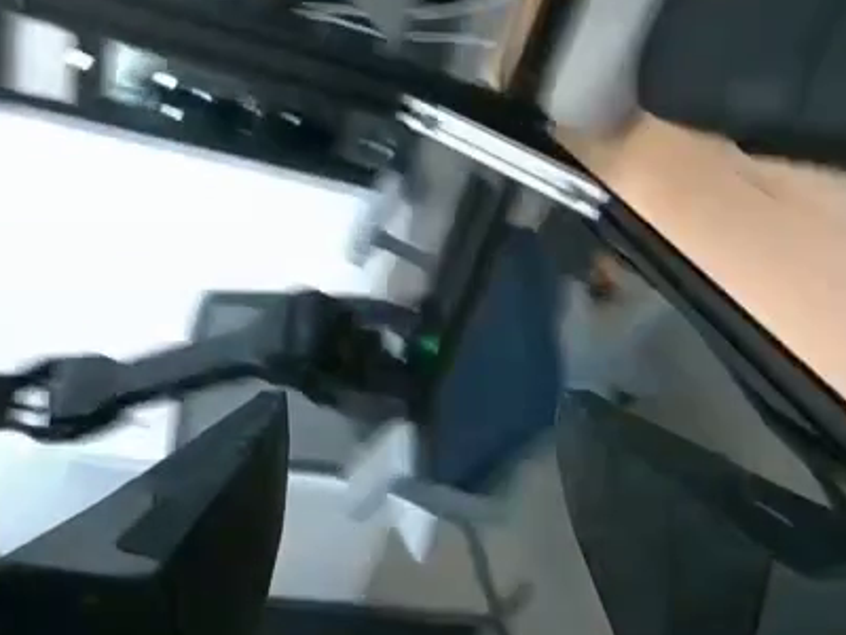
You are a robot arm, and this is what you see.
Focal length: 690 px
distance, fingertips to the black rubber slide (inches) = 7.4
